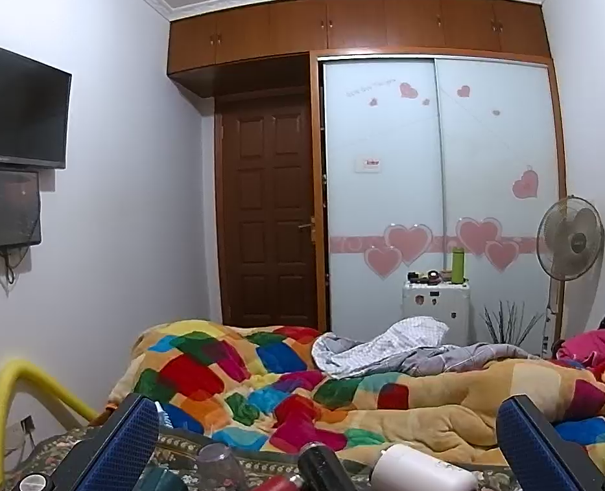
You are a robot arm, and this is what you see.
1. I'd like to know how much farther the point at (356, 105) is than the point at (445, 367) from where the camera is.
1.37 metres
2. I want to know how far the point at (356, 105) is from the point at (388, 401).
1.87 metres
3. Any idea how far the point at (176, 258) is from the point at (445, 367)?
2.13 metres
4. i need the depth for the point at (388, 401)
0.92 metres
